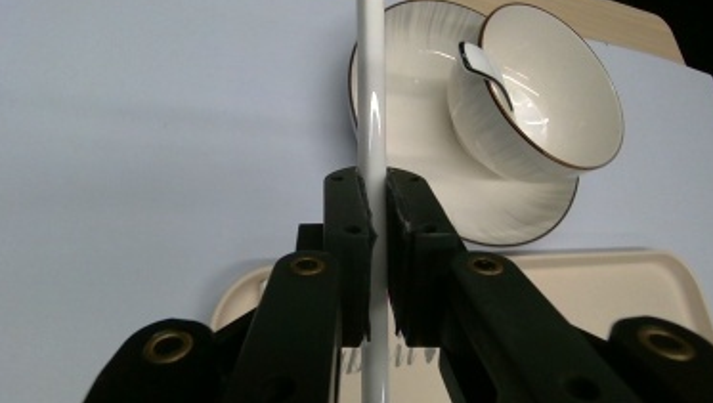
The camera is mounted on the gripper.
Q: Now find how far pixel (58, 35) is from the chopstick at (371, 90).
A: Approximately 19.9cm
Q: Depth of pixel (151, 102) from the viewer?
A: Approximately 21.8cm
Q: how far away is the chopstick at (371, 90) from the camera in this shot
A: Approximately 10.3cm
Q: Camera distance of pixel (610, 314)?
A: Approximately 31.0cm
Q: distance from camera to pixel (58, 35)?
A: Approximately 20.8cm
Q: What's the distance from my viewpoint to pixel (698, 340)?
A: Approximately 6.1cm
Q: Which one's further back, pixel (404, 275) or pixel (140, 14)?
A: Pixel (140, 14)
